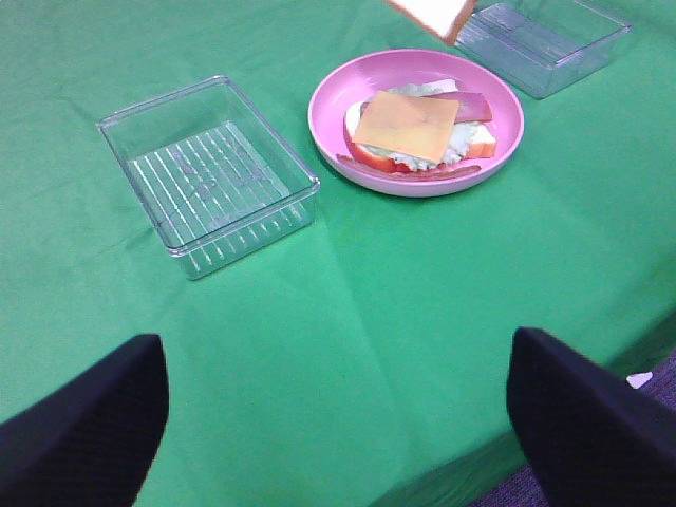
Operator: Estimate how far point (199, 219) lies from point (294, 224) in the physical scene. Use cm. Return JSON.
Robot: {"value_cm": 8.9}
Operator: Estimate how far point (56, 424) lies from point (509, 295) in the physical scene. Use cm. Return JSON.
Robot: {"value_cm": 38.0}
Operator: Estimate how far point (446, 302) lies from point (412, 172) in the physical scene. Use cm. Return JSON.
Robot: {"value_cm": 13.4}
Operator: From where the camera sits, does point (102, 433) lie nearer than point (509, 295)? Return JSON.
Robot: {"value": true}
